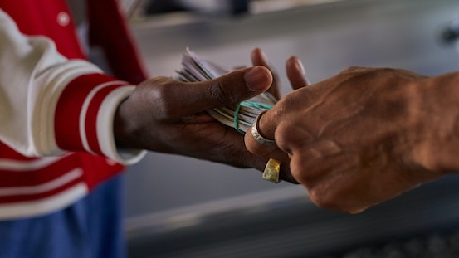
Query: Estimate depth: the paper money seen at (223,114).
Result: Approximately 767 mm.
